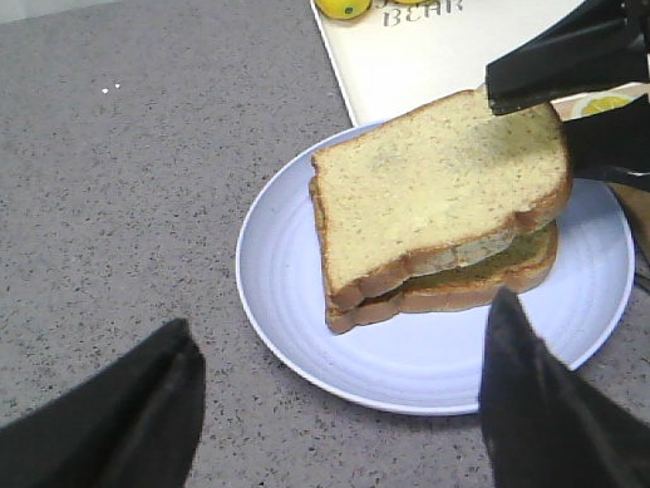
Distance of the plate located at (277, 282) from the lens in mm? Reply in plain English.
Roughly 373 millimetres.
Give me the depth of the slice located at (434, 188). Use mm. Reply in plain English.
Maybe 332 millimetres.
Camera-to-tray located at (453, 43) range in mm? Reply in plain English.
It's 540 millimetres away.
